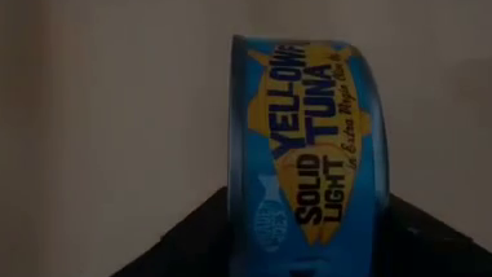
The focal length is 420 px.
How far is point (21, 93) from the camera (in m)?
0.219
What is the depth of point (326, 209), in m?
0.084
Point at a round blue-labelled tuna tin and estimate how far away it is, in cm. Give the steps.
Location: (307, 135)
Endpoints: (229, 185), (388, 185)
Size in pixels = 388 − 229 = 159 px
Physical size ≈ 3.3 cm
Depth = focal length × physical size / size in pixels = 420 × 3.3 / 159 = 8.7 cm
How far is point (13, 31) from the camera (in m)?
0.229
